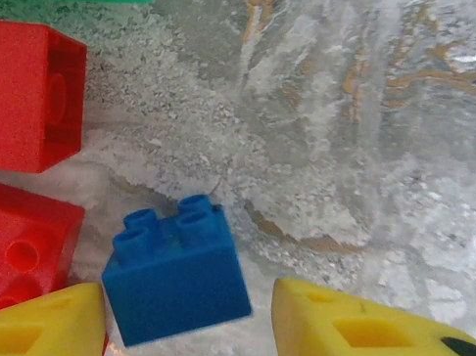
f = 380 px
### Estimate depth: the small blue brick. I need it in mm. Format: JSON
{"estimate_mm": 86}

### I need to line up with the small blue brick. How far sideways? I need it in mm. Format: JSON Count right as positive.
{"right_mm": -3}

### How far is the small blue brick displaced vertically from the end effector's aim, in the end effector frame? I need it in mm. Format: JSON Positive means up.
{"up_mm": 11}

